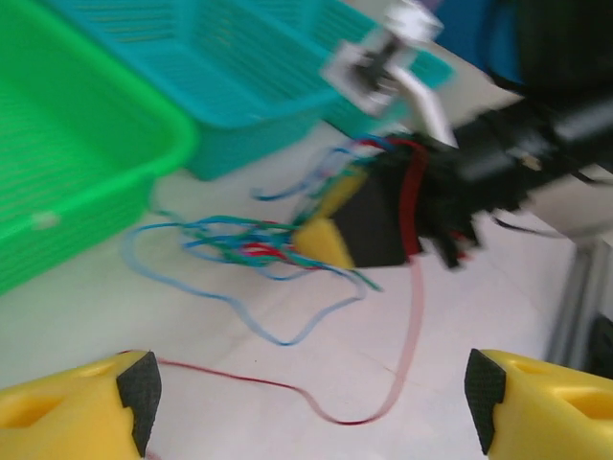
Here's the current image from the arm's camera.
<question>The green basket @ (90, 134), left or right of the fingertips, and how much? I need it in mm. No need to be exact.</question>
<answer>Estimate: 221 millimetres to the left.</answer>
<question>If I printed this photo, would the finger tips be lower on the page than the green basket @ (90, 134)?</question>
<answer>Yes.</answer>
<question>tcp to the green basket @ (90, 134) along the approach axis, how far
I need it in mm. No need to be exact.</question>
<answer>308 millimetres in the pointing direction.</answer>
